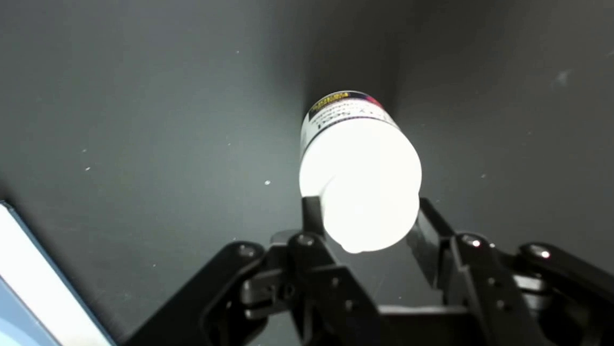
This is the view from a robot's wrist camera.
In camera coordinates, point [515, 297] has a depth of 9.3 cm.
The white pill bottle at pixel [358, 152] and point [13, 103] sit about 22.4 cm from each other.
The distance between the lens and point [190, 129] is 25.1 cm.
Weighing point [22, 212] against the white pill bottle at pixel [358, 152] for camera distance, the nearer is the white pill bottle at pixel [358, 152].
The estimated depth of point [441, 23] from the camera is 22.8 cm.
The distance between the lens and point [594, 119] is 25.2 cm.
